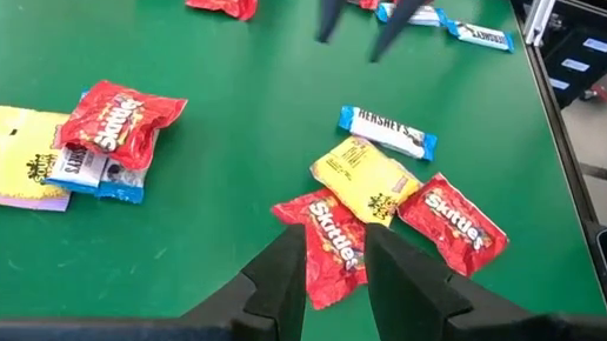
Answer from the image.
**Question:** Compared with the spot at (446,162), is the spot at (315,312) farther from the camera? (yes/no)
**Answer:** no

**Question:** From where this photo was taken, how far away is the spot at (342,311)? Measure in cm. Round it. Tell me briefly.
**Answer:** 26 cm.

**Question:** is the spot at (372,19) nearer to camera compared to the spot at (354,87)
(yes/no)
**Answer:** no

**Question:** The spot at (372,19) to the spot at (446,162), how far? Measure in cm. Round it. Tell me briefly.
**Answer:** Somewhere around 21 cm.

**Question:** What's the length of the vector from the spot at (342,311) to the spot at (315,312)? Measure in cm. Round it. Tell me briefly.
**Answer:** Just about 2 cm.

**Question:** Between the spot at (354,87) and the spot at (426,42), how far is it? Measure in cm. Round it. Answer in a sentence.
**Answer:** I get 14 cm.

